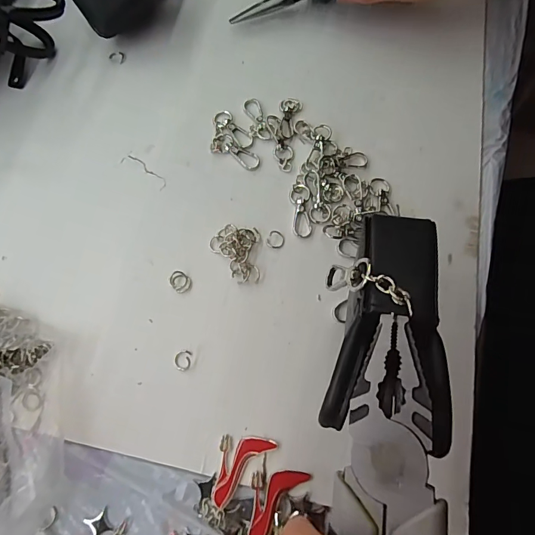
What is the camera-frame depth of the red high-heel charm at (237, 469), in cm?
23.8
